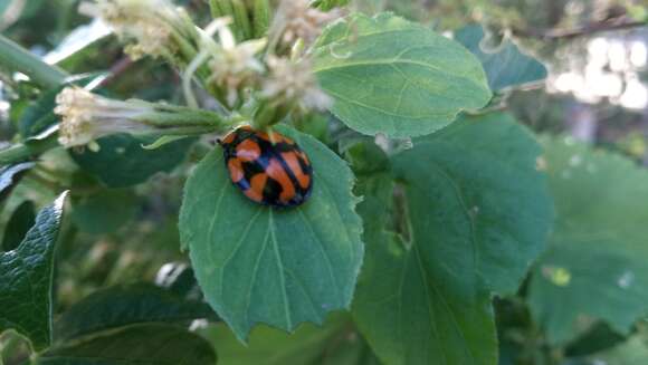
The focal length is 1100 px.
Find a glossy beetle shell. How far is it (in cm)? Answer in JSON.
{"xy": [267, 167], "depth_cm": 7.0}
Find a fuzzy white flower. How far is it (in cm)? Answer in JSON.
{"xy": [96, 117], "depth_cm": 6.5}
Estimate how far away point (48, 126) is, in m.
0.083
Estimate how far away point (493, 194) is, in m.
0.087
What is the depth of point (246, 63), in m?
0.062
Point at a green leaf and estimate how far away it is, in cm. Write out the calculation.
Pixel: (274, 243)
Edges: (182, 239), (361, 250)
Size in the image = √((361 − 182)² + (250 − 239)²) = 179 px
Physical size ≈ 1.1 cm
Depth = focal length × physical size ÷ size in the image = 1100 × 1.1 ÷ 179 = 6.8 cm
